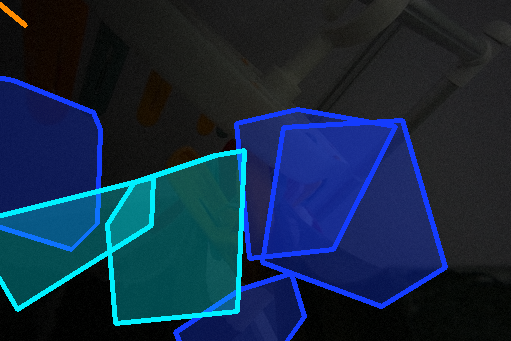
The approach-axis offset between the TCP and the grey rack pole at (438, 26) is 5.2 in.
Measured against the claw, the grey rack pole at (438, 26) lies right.
